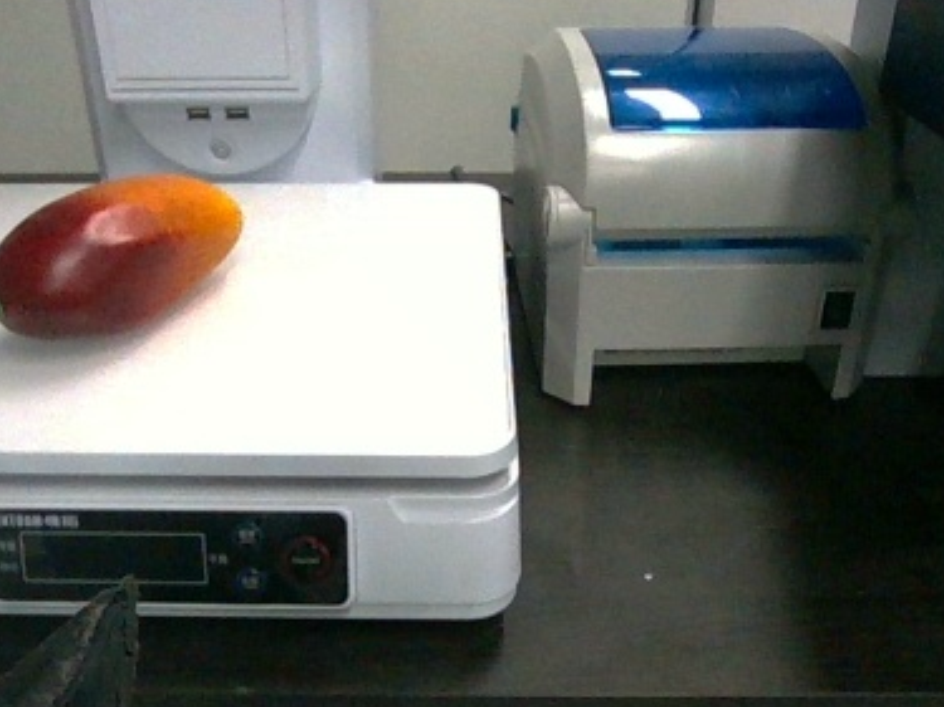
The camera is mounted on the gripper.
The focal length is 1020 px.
(1) Compute the lateral displacement of the mango from the center of the fingertips. Measure in centimeters. Round it.
Solution: 15 to the left
(2) What's the approach-axis offset to the mango from the fingertips, in centimeters? Round it.
Solution: 29
